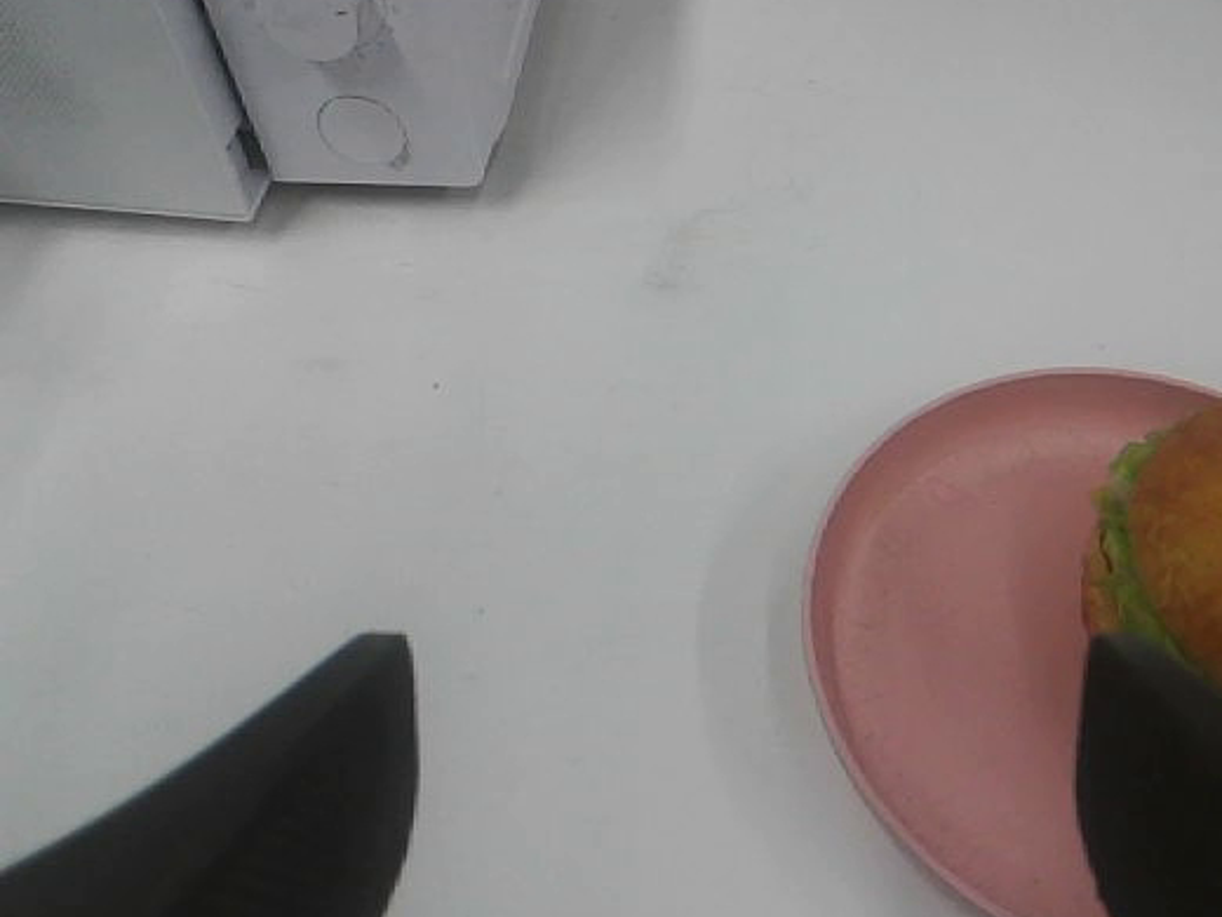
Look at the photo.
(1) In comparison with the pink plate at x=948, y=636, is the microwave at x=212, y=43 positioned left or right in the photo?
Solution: left
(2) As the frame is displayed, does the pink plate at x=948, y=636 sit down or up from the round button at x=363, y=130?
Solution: down
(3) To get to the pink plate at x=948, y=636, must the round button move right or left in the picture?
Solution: right
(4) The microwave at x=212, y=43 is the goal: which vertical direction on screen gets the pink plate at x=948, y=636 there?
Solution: up
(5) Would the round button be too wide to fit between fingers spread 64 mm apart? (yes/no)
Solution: no
